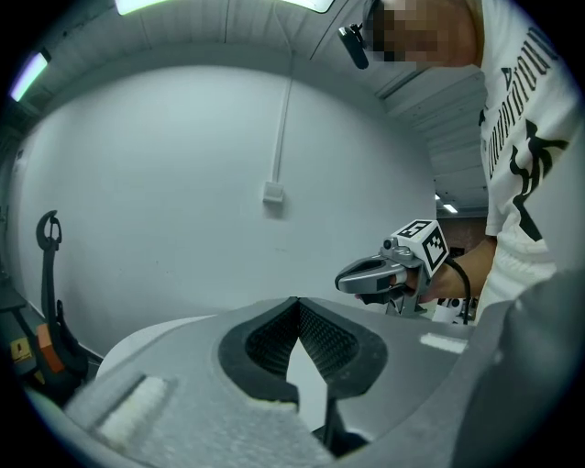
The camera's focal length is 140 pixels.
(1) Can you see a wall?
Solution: Yes.
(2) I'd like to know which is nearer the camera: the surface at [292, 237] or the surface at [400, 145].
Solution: The surface at [292, 237] is nearer the lens.
